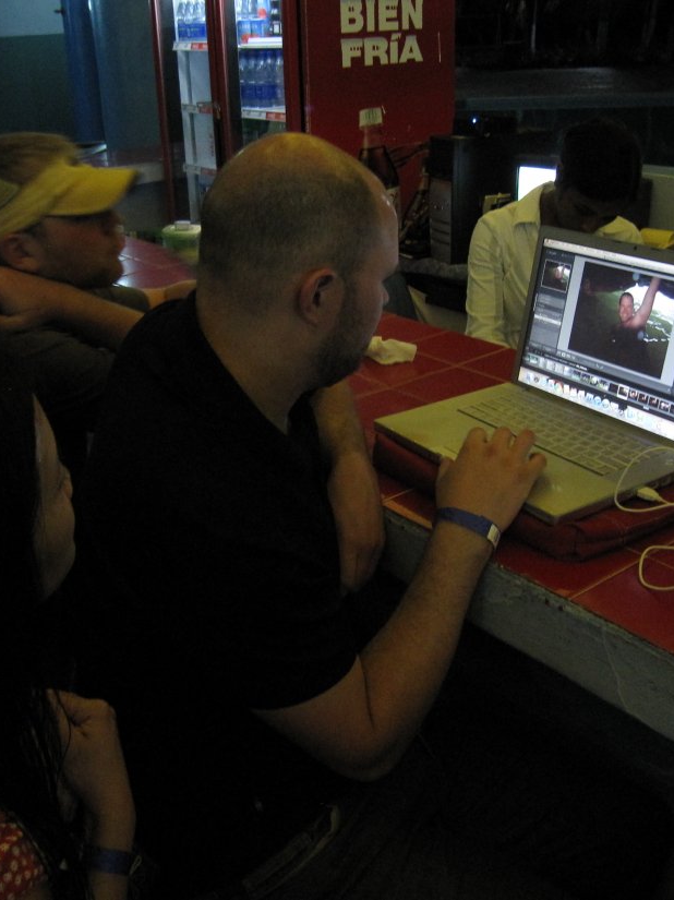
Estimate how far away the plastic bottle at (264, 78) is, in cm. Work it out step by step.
Edge pixels: (264, 50), (265, 107)
True span ≈ 28.5 cm
Span in pixels = √((265 - 264)² + (107 - 50)²) = 57 px
Focal length ≈ 940 px
Depth = focal length × true span / span in pixels = 940 × 28.5 / 57 = 470.0 cm
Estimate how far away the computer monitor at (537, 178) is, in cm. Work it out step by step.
Edge pixels: (515, 184), (555, 162)
True span ≈ 18.2 cm
Span in pixels = √((555 - 515)² + (184 - 162)²) = 46 px
Depth = focal length × true span / span in pixels = 940 × 18.2 / 46 = 371.9 cm
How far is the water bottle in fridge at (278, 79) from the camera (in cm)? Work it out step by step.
Edge pixels: (276, 50), (278, 108)
True span ≈ 28.1 cm
Span in pixels = √((278 - 276)² + (108 - 50)²) = 58 px
Depth = focal length × true span / span in pixels = 940 × 28.1 / 58 = 455.4 cm
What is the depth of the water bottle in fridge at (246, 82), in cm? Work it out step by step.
Edge pixels: (245, 52), (248, 107)
True span ≈ 29.1 cm
Span in pixels = √((248 - 245)² + (107 - 52)²) = 55 px
Depth = focal length × true span / span in pixels = 940 × 29.1 / 55 = 497.3 cm
